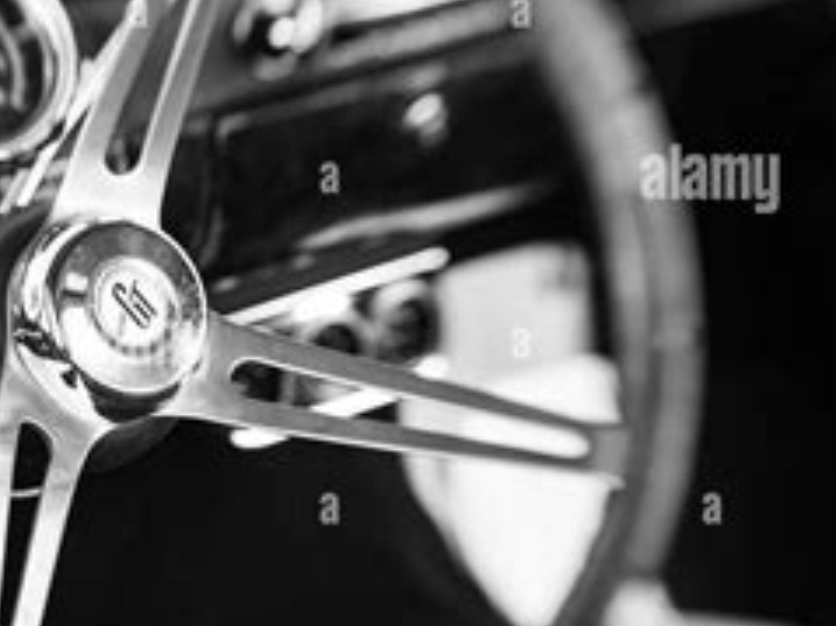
Looking at the picture, what's the actual width of the center hub emblem @ (127, 313)?
Options: 119 millimetres | 61 millimetres | 85 millimetres
Answer: 61 millimetres
Longest visible extent of the chrome steering wheel spoke @ (393, 386)?
Options: 152 millimetres | 291 millimetres
Answer: 152 millimetres
how far is it the chrome steering wheel spoke @ (393, 386) to the center hub emblem @ (127, 313)
Options: 59 millimetres | 478 millimetres | 118 millimetres | 237 millimetres
Answer: 118 millimetres
